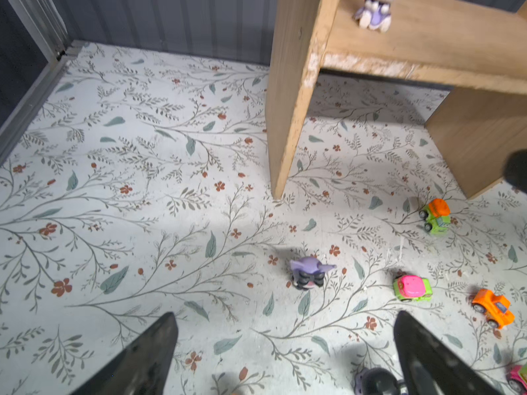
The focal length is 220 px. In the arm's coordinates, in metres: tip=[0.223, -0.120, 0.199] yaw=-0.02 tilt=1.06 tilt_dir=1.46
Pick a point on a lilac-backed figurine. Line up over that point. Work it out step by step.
Lilac-backed figurine: at (308, 268)
Spot straight below the gripper: (254, 345)
Error right in the picture ≈ 0.054 m
Error up in the picture ≈ 0.068 m
Picture right, in the arm's axes = (cos(yaw), sin(yaw)) = (cos(-0.02), sin(-0.02)) = (1.000, -0.020)
Picture up, in the arm's axes = (-sin(yaw), cos(yaw)) = (0.020, 1.000)
Move = error right × picture right + error up × picture up = 0.054 × (1.000, -0.020) + 0.068 × (0.020, 1.000) = (0.055, 0.067) m
Goal = tip + move = (0.223, -0.120) + (0.055, 0.067) = (0.278, -0.053) m
Distance to move = √(0.055² + 0.067²) = 0.087 m
Lined up already (within 0.02 m)? 0.087 ≥ 0.02, so no
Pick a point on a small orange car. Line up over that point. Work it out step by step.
Small orange car: at (490, 305)
Spot straight below the gripper: (254, 345)
Error right in the picture ≈ 0.321 m
Error up in the picture ≈ 0.041 m
Picture right, in the arm's axes = (cos(yaw), sin(yaw)) = (cos(-0.02), sin(-0.02)) = (1.000, -0.020)
Picture up, in the arm's axes = (-sin(yaw), cos(yaw)) = (0.020, 1.000)
Move = error right × picture right + error up × picture up = 0.321 × (1.000, -0.020) + 0.041 × (0.020, 1.000) = (0.322, 0.035) m
Goal = tip + move = (0.223, -0.120) + (0.322, 0.035) = (0.545, -0.085) m
Distance to move = √(0.322² + 0.035²) = 0.324 m
Lined up already (within 0.02 m)? 0.324 ≥ 0.02, so no
